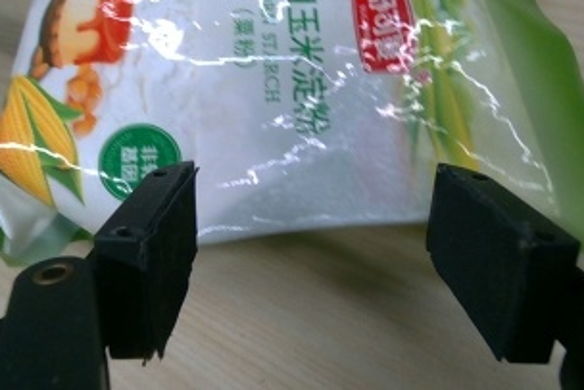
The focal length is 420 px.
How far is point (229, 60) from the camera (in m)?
0.14
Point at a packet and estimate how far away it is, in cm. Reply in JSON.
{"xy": [321, 60], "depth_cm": 13.4}
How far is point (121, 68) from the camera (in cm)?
13.6
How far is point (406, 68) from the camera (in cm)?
13.1
